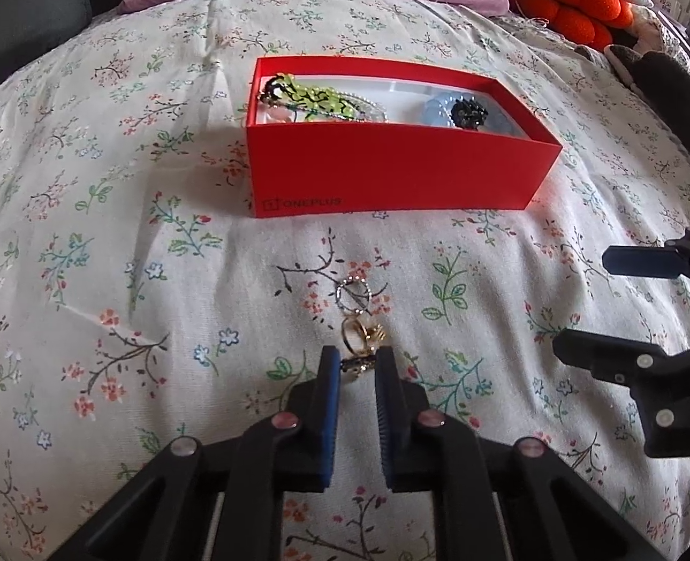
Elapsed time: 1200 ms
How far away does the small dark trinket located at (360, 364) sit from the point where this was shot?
about 13.5 cm
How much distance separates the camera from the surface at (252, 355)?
about 13.1 cm
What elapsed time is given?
The elapsed time is 1200 ms.
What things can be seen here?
Red box, small jewellery, flowered cloth, black gripper
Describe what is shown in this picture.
Black gripper jaws are at some small ring-like jewellery on a flowered cloth, with an open red box of trinkets behind.
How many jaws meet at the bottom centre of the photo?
Two
